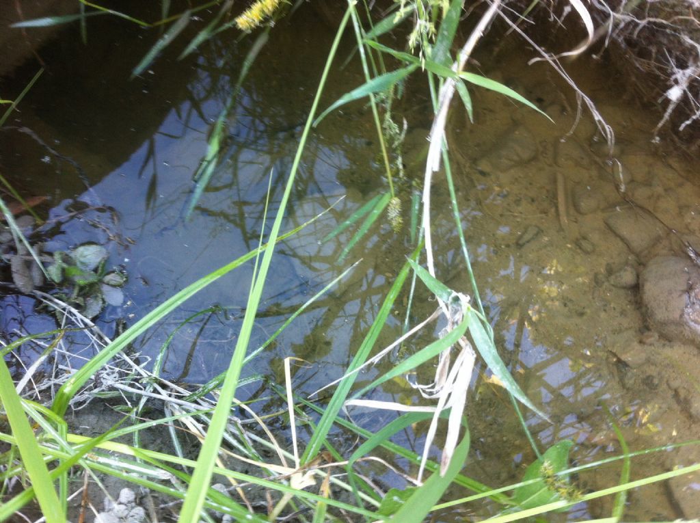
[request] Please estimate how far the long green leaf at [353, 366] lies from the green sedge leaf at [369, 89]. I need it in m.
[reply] 0.27
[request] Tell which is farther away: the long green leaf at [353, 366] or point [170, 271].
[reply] point [170, 271]
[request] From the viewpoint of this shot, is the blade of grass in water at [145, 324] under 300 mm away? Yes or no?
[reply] No
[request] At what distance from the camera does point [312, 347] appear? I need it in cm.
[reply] 87
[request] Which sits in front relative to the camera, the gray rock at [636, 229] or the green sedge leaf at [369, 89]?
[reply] green sedge leaf
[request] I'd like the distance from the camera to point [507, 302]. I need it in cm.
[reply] 93
